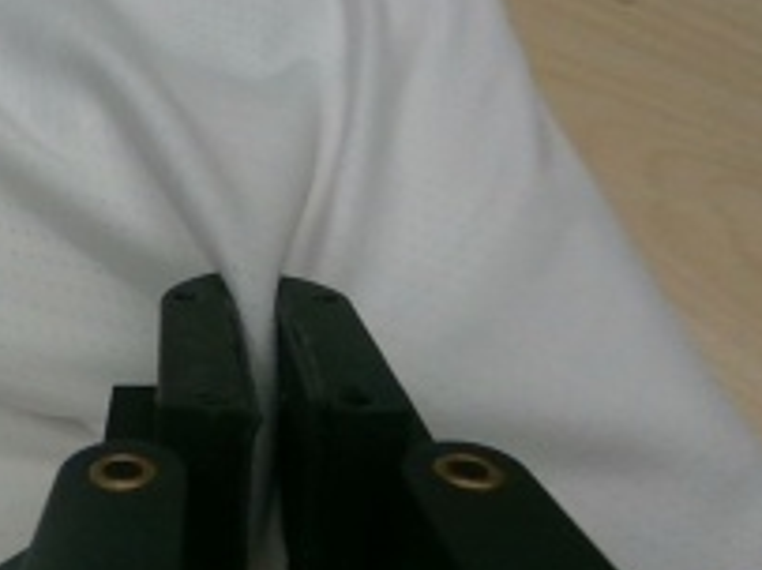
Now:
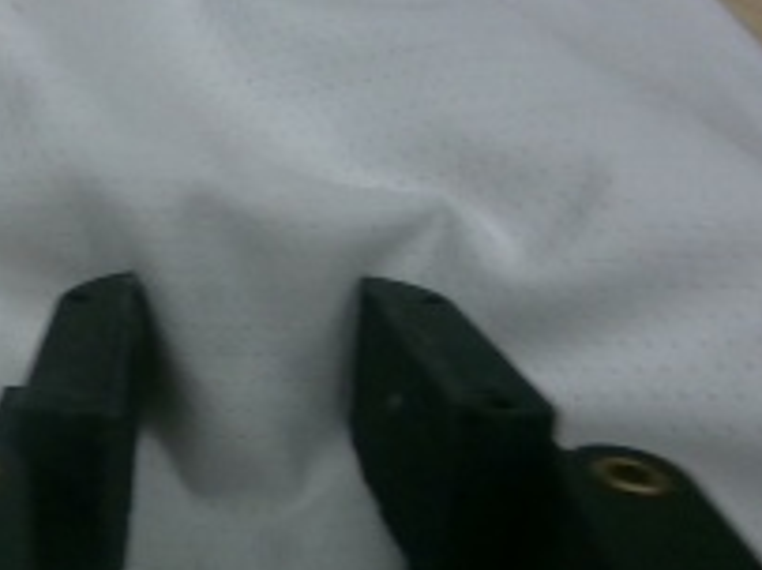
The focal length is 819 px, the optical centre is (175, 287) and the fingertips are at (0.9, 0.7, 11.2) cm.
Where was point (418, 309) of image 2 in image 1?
[310, 307]
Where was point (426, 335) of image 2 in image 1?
[305, 333]
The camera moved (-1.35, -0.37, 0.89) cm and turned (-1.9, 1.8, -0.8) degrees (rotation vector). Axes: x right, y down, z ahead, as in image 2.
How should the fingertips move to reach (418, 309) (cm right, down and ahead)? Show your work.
In image 1: (310, 307)
Lens distortion: small
Without the rotation = (310, 307) rotated by (1.9, -1.8, 0.8) degrees = (284, 282)
Disparity in x = 284 − 418 = -134 px
Pixels from centre = 284 − 175 = 109 px
Depth = (focal length × move right − pixels from centre × move ahead) / disparity = (819 × (-1.35) − 109 × 0.89) / (-134) = (-1105.65 − 97.01) / (-134) = -1202.66 / (-134) = 9.0 cm
Right of the camera = (x − centre x) × depth / focal length = (418 − 175) × 9.0 / 819 = 2.7 cm
Down from the camera = (y − centre y) × depth / focal length = (309 − 287) × 9.0 / 819 = 0.2 cm
Offset = (right, down, depth) − fingertips = (2.7, 0.2, 9.0) − (0.9, 0.7, 11.2) = (1.8, -0.5, -2.2) cm
Is that point where the fingertips would close? maybe
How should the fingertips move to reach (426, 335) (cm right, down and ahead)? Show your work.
In image 1: (305, 333)
Lens distortion: small
Without the rotation = (305, 333) rotated by (1.9, -1.8, 0.8) degrees = (278, 307)
Disparity in x = 278 − 426 = -148 px
Pixels from centre = 278 − 175 = 103 px
Depth = (focal length × move right − pixels from centre × move ahead) / disparity = (819 × (-1.35) − 103 × 0.89) / (-148) = (-1105.65 − 91.67) / (-148) = -1197.32 / (-148) = 8.1 cm
Right of the camera = (x − centre x) × depth / focal length = (426 − 175) × 8.1 / 819 = 2.5 cm
Down from the camera = (y − centre y) × depth / focal length = (335 − 287) × 8.1 / 819 = 0.5 cm
Offset = (right, down, depth) − fingertips = (2.5, 0.5, 8.1) − (0.9, 0.7, 11.2) = (1.6, -0.2, -3.1) cm
Is that point where the fingertips would close? maybe
